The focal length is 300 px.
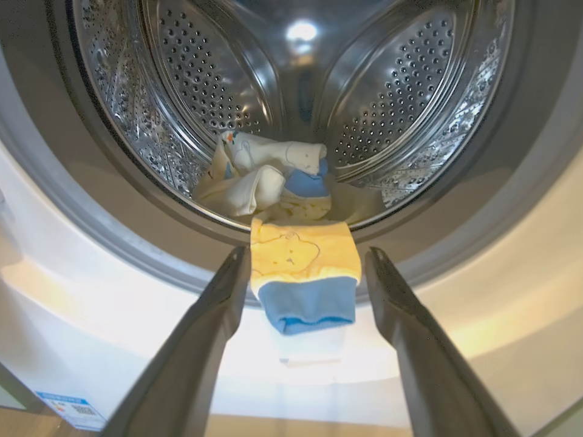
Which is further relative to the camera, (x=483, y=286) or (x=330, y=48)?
(x=330, y=48)

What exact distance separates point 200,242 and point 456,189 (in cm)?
20.0

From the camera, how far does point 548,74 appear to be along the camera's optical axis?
0.130m

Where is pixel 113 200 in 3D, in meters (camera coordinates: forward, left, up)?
(0.213, 0.124, 0.012)

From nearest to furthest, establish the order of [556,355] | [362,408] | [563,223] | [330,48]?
[563,223] < [556,355] < [362,408] < [330,48]

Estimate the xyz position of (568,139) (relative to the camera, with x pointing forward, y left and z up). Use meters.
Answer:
(0.139, -0.141, 0.040)

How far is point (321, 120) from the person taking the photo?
0.514m

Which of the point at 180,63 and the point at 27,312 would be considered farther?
the point at 180,63

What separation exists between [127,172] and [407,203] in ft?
0.748

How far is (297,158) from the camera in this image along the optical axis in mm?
344

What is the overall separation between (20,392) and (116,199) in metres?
0.369

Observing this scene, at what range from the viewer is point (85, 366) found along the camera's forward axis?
0.299 metres

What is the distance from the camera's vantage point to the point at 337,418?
318 mm

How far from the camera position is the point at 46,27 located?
16.5cm

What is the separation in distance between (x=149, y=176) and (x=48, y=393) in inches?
12.44

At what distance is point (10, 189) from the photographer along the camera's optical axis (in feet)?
0.635

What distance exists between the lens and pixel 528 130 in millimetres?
146

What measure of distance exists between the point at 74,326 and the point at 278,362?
0.580ft

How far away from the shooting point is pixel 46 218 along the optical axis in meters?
0.206

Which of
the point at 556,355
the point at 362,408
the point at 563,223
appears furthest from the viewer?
the point at 362,408

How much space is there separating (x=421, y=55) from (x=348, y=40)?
0.112 meters

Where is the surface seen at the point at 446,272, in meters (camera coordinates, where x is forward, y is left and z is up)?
(0.204, -0.109, -0.039)

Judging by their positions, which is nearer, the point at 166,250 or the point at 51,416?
the point at 166,250
